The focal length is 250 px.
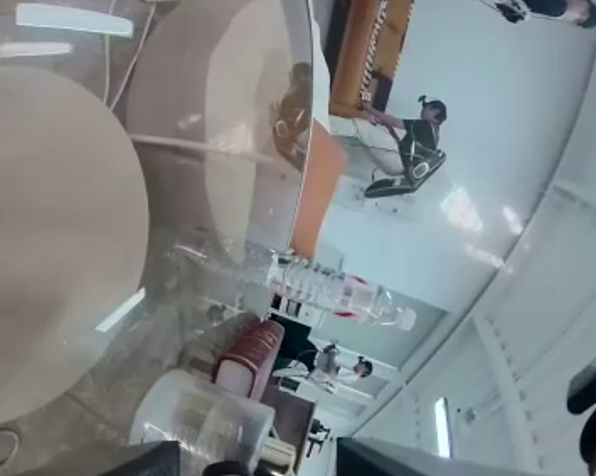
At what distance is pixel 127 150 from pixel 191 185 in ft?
0.57

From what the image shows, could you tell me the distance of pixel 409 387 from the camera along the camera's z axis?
3.89 metres

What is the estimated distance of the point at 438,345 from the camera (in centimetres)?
361.0

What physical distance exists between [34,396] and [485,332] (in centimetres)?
392.3

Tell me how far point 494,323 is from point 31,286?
161.67 inches

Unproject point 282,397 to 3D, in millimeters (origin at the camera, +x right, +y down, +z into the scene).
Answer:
(-68, 856, 1187)

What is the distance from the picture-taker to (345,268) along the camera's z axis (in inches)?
140.14

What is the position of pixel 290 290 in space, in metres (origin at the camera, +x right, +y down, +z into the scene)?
(-0.010, 0.076, 0.372)

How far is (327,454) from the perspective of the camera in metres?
4.69

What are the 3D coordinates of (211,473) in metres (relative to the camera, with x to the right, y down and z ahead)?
(-0.041, 0.114, 0.084)

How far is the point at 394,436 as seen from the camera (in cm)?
351.4

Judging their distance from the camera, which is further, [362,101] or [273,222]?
[362,101]

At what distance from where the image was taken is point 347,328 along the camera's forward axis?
13.361ft

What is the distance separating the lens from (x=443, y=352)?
11.423 ft

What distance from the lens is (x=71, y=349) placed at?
0.29m

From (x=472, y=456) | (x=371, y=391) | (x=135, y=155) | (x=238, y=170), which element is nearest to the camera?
(x=135, y=155)

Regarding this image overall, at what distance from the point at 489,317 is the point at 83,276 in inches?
163.03

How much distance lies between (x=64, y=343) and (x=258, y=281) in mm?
335

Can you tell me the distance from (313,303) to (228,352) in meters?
0.16

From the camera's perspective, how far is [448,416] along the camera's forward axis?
2.40m

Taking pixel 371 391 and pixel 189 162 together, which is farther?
pixel 371 391

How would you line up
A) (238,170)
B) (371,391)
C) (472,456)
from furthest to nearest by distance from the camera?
(371,391), (472,456), (238,170)
